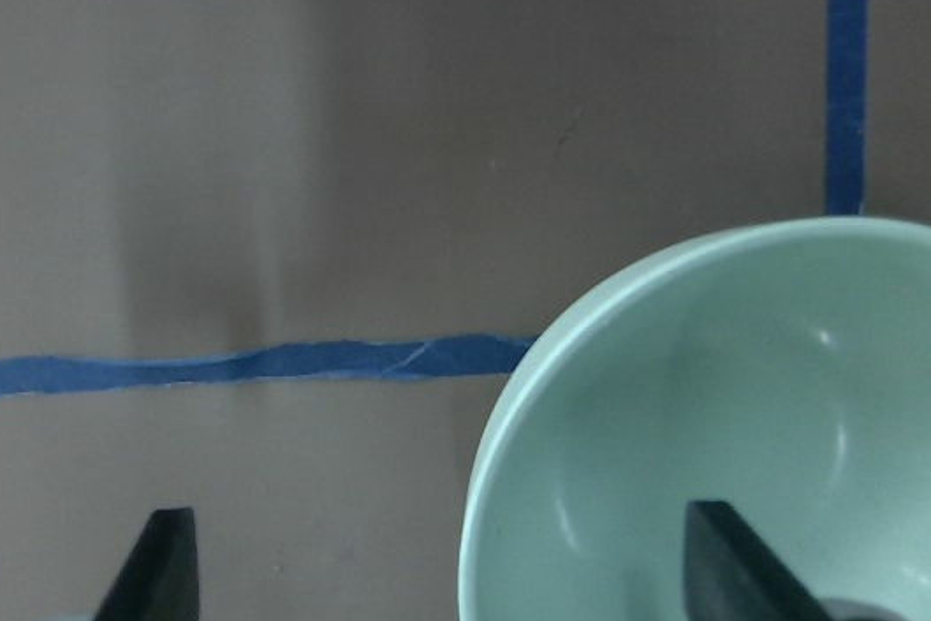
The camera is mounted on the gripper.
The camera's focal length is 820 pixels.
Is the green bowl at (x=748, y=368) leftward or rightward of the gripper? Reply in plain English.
To center on the green bowl at (x=748, y=368), the arm must translate right.
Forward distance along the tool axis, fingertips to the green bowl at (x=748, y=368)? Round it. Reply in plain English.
Measured along the approach axis, the fingertips are short of the green bowl at (x=748, y=368) by 4 cm.
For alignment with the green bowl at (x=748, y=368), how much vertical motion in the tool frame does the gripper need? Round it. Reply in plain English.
The TCP, moving up or down in the tool frame to center on the green bowl at (x=748, y=368), needs to go 2 cm up.
